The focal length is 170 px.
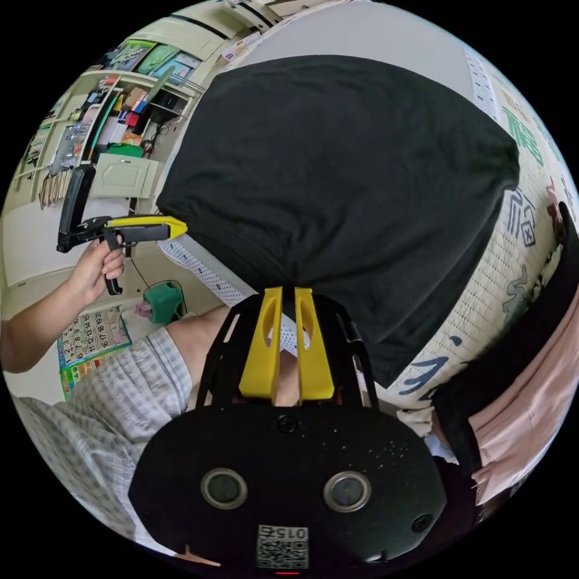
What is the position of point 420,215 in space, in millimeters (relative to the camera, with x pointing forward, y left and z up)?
(125, -123, 75)

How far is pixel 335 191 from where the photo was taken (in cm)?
15.3

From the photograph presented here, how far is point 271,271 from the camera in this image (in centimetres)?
20.0

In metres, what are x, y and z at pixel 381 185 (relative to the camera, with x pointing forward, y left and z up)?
(0.133, -0.088, 0.106)

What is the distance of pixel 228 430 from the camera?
41mm

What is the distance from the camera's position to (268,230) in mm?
191

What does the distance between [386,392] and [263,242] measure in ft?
0.861

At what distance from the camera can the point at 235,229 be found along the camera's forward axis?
207 millimetres

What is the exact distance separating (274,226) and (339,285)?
99mm

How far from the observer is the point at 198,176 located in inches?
8.04

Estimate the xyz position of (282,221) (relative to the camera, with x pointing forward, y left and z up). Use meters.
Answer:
(0.182, 0.010, 0.081)

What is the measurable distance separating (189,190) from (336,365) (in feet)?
1.008

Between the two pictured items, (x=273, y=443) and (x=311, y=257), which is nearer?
(x=273, y=443)

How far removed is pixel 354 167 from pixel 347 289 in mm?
126

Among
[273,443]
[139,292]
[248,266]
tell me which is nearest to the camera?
[273,443]

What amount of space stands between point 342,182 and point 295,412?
188 millimetres

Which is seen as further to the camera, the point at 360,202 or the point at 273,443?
the point at 360,202

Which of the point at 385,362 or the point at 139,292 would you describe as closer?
the point at 385,362

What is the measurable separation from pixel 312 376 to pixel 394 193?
172 mm

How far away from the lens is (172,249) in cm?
27.6

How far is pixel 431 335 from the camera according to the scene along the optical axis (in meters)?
0.154

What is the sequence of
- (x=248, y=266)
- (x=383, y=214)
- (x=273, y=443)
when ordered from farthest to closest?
(x=248, y=266) > (x=383, y=214) > (x=273, y=443)

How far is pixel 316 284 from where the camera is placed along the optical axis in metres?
0.179
